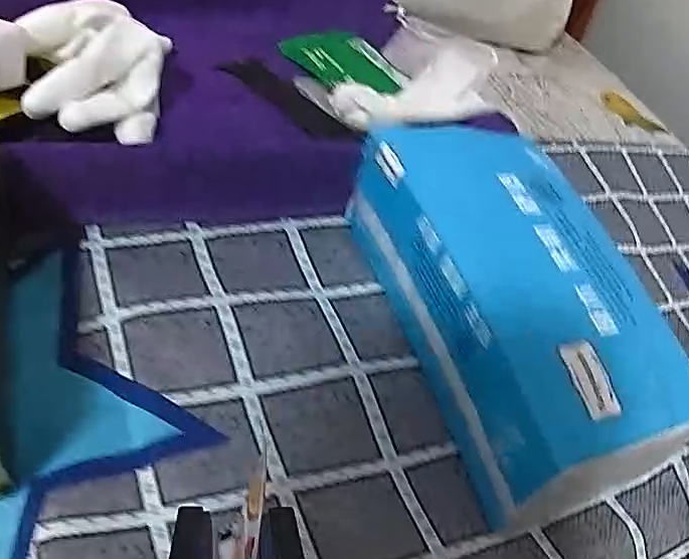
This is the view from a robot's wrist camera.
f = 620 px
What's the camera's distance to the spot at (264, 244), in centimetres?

26.6 cm

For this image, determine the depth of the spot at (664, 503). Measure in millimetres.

226 mm

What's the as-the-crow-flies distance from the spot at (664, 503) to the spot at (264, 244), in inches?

8.1 in

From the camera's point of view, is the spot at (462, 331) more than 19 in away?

no

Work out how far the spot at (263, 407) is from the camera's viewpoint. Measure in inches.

8.4 in

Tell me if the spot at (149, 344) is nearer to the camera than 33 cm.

yes

